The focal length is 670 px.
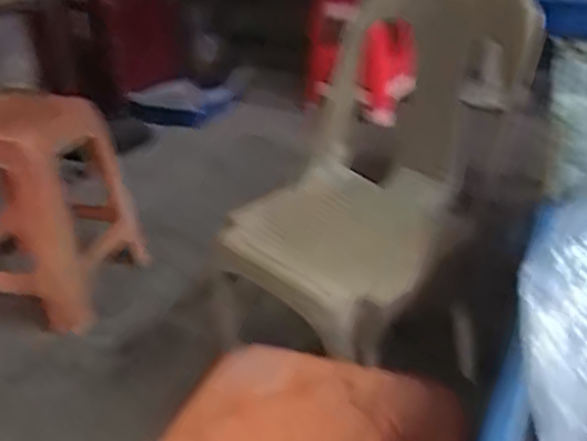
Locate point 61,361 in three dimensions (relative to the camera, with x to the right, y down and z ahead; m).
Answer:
(-0.513, 0.313, 1.534)

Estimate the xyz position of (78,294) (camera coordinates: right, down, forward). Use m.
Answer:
(-0.510, 0.177, 1.640)

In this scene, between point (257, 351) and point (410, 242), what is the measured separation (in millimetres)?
602

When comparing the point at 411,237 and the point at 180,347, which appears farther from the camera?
the point at 180,347

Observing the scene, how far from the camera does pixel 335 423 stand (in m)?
0.647

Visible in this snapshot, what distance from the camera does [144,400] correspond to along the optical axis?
1391mm

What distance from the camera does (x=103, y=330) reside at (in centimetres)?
160.1

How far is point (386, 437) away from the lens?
0.624 metres

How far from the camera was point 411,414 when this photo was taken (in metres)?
0.638

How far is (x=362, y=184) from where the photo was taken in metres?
1.320

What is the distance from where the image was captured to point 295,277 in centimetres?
101.2

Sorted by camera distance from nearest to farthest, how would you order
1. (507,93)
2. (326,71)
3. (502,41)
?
(502,41) < (507,93) < (326,71)

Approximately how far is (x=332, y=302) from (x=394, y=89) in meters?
1.857

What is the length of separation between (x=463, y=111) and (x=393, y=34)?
453 mm

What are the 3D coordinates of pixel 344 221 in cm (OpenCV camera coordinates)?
(10.4, 0.2, 135.7)

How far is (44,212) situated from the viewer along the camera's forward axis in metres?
1.550

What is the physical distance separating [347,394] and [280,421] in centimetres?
7.4

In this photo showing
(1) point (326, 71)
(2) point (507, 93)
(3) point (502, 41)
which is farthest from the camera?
(1) point (326, 71)

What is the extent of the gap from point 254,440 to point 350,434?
3.56 inches

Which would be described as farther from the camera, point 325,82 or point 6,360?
point 325,82

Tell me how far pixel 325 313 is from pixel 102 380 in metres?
0.711

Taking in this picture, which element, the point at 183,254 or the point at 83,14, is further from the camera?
the point at 83,14

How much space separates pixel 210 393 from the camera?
0.694 metres
